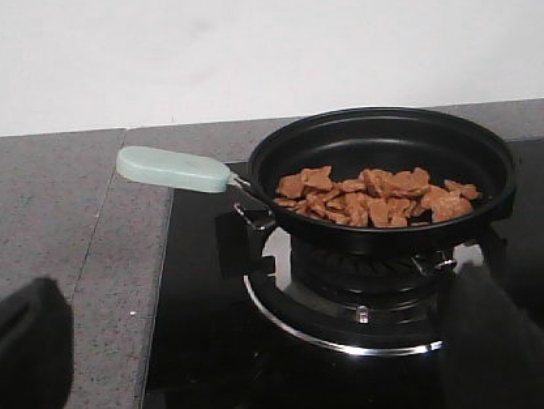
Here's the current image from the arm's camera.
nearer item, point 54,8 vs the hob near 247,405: the hob near 247,405
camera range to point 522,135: 62.1 cm
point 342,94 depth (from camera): 68.3 cm
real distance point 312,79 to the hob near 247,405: 40.4 cm
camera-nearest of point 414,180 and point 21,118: point 414,180
